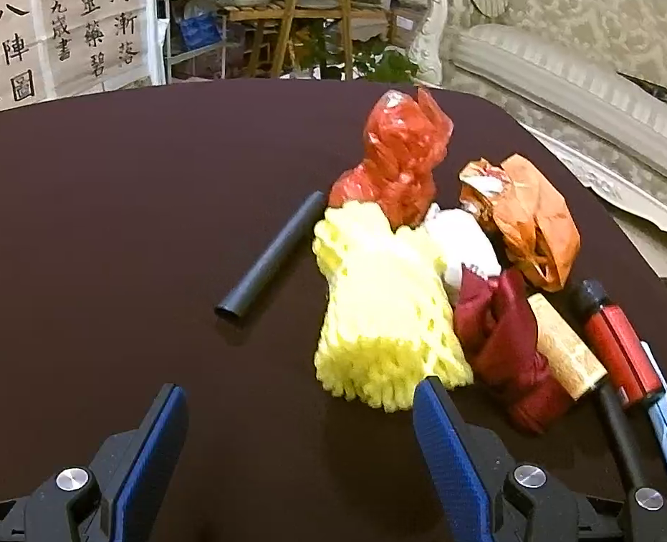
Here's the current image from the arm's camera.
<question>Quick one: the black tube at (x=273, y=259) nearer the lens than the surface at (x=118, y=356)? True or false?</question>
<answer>False.</answer>
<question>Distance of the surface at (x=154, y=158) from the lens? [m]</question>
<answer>It's about 0.258m away.</answer>
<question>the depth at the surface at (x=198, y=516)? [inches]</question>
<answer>I'd say 4.7in.</answer>
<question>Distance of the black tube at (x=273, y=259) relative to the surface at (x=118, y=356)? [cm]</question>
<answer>8.0cm or so.</answer>
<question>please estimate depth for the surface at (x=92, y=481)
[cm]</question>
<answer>I'd estimate 6.7cm.</answer>
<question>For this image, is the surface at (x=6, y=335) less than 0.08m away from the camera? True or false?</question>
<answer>False.</answer>
